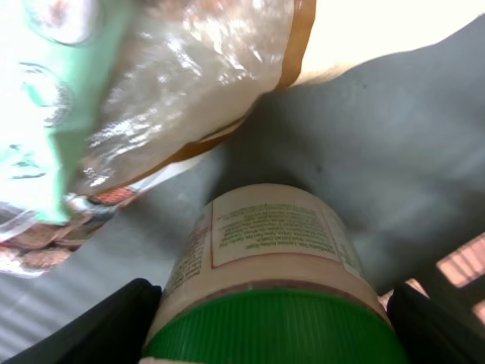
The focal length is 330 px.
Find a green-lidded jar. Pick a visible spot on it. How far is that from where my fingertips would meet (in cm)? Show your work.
Where the fingertips would meet: pixel (267, 299), depth ≈ 9.5 cm
Green-lidded jar: pixel (280, 325), depth ≈ 6.5 cm
Forward = object depth - fingertip depth = 6.5 - 9.5 = -3.0 cm
Right of the fingertips ≈ 0.3 cm
Down from the fingertips ≈ -0.5 cm
Total distance = sqrt(forward^2 + right^2 + down^2) = sqrt((-3.0)^2 + 0.3^2 + (-0.5)^2) = 3.1 cm
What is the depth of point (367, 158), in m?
0.132
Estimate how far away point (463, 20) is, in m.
0.106
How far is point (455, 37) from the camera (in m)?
0.114
